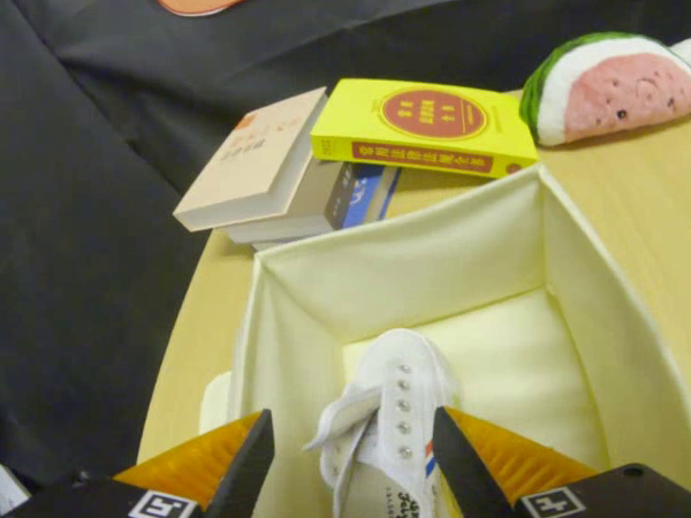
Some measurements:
Tell me how far into the scene the spot at column 434, row 243 sits, measured from the camera. Round it. Tell me briefly.
Maybe 23 cm.
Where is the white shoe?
The white shoe is inside the cream fabric box.
Compute the norm of the vector from the cream fabric storage box seen at column 418, row 263 to the watermelon-slice plush seen at column 614, row 90. Round it. Tell me briefly.
Around 37 cm, point to point.
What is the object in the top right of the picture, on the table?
It is a soft toy that looks like a slice of watermelon.
Depth check: which is nearer the camera, the watermelon-slice plush seen at column 614, row 90 or the spot at column 394, row 89? Tell me briefly.
Looks like the watermelon-slice plush seen at column 614, row 90.
How far into the scene is the cream fabric storage box seen at column 418, row 263, counting from the camera? Round it. Tell me briefly.
About 24 cm.
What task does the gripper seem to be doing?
It seems to be putting a shoe into a storage box or taking it out.
